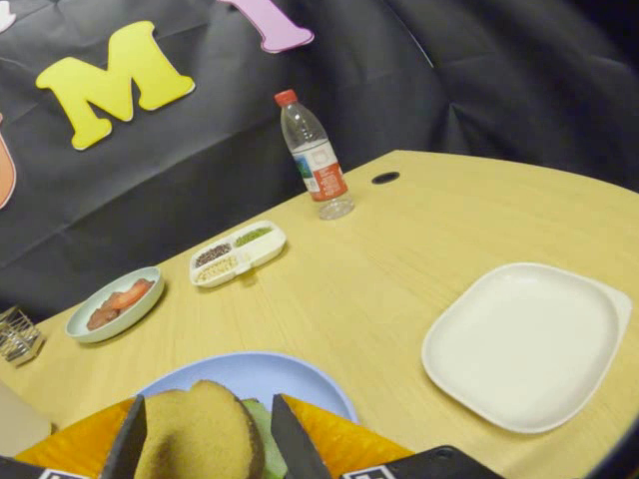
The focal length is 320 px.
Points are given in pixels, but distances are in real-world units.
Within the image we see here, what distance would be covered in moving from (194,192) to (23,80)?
2.122 ft

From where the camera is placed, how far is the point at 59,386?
0.905 feet

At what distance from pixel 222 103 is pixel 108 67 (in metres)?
0.34

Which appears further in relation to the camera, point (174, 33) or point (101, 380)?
point (174, 33)

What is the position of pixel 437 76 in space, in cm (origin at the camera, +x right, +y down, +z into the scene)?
(43.8, -59.0, 85.9)

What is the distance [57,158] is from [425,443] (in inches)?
36.20

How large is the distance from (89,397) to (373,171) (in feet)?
2.33

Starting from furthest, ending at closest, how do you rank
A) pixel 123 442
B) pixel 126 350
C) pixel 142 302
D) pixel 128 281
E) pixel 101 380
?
pixel 128 281, pixel 142 302, pixel 126 350, pixel 101 380, pixel 123 442

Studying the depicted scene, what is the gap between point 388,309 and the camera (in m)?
0.28

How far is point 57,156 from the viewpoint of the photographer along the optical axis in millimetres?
584

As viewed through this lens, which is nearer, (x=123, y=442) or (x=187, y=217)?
(x=123, y=442)

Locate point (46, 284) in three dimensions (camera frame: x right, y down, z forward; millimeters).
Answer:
(-707, 135, 615)

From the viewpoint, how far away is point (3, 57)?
1.357 feet

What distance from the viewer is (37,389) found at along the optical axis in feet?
0.90

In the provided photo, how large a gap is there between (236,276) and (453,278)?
11.77 inches

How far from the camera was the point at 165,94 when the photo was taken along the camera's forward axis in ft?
2.18

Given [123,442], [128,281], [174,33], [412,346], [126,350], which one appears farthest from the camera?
[174,33]

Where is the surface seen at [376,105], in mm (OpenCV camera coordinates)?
(199, -445, 865)

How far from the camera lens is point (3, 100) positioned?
1.524 feet

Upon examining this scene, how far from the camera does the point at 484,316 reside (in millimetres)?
206

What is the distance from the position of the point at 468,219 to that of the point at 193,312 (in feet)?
1.26

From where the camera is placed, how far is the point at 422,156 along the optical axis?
2.280 ft

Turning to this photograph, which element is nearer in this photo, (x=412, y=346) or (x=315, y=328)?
(x=412, y=346)
